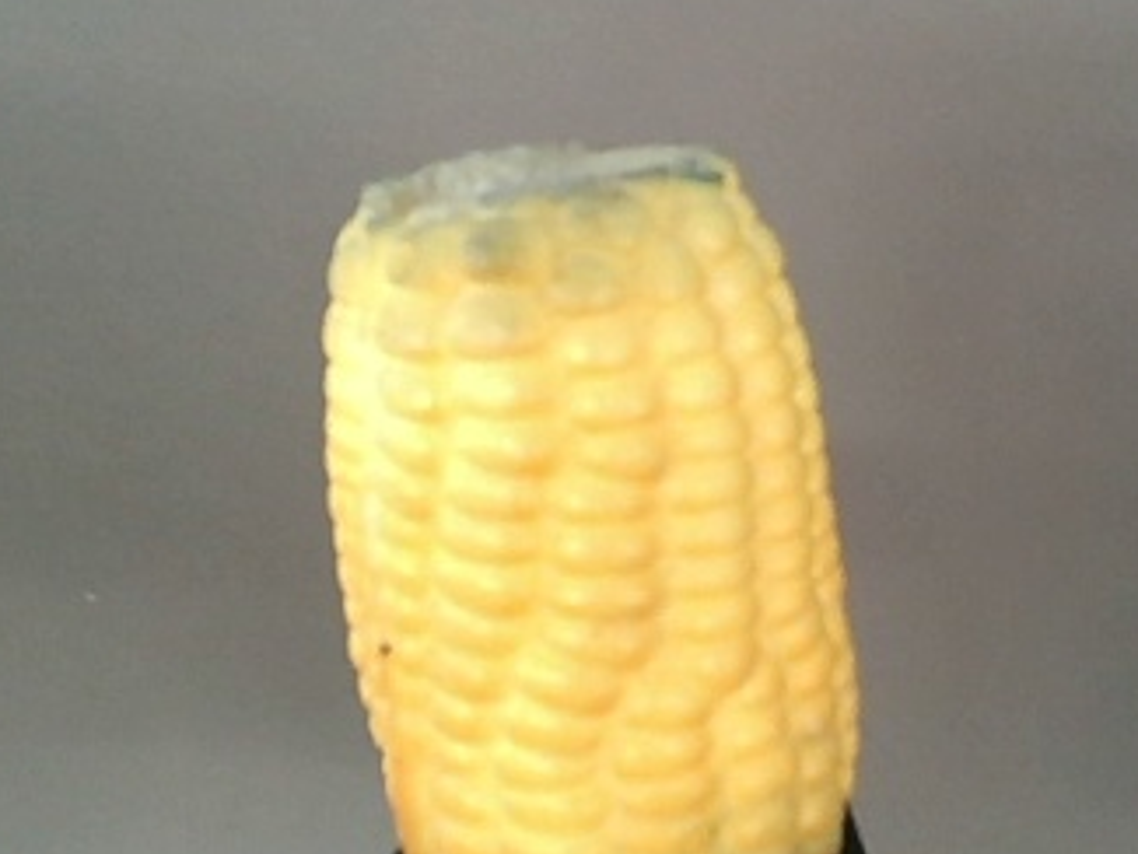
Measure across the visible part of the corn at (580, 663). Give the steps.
Actual size: about 4.1 cm
Opposite edges: (363, 693), (845, 628)
Size in the image = sqrt((845 - 363)^2 + (693 - 628)^2) = 486 px
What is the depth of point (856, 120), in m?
0.281
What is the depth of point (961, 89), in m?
0.278
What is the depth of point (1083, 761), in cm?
33.2
